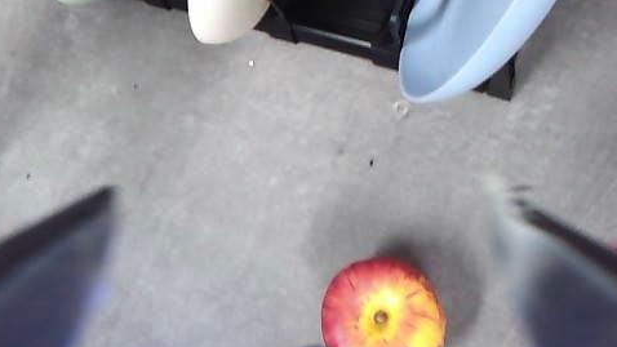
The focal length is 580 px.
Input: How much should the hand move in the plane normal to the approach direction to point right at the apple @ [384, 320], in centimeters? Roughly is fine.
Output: 4 right, 16 down
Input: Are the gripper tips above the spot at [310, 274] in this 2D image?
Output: yes
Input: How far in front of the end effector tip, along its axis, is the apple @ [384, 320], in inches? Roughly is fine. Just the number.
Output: 6
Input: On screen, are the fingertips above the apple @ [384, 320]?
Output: yes
